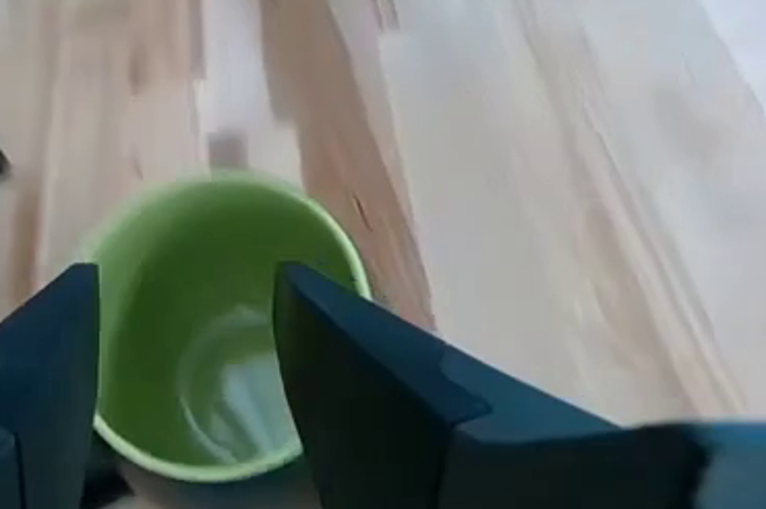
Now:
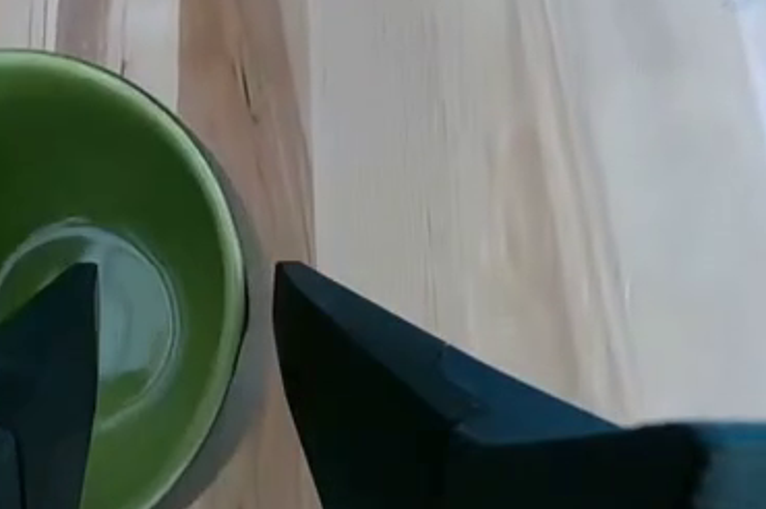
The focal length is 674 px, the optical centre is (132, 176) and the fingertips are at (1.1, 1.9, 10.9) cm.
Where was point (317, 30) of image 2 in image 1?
[409, 159]
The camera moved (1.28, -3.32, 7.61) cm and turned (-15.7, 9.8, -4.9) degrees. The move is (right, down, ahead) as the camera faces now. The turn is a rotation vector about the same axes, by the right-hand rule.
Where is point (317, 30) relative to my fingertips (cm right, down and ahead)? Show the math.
In image 1: (409, 159)
Lens distortion: small
With the camera's turn undone = (409, 159) rotated by (15.7, -9.8, 4.9) degrees = (298, -7)
Parallax in y = -7 - 30 = -37 px
Pixels from centre = -7 - 176 = -183 px
Depth = (focal length · move down - pixels from centre · move ahead) / parallax = (674 · (-3.32) - (-183) · 7.61) / (-37) = (-2237.68 - (-1392.63)) / (-37) = -845.05 / (-37) = 22.8 cm
Right of the camera = (x - centre x) · depth / focal length = (317 - 132) · 22.8 / 674 = 6.3 cm
Down from the camera = (y - centre y) · depth / focal length = (30 - 176) · 22.8 / 674 = -4.9 cm
From the fingertips = (right, down, depth) - fingertips = (6.3, -4.9, 22.8) - (1.1, 1.9, 10.9) = (5.2, -6.8, 11.9) cm
Between the fingers? no
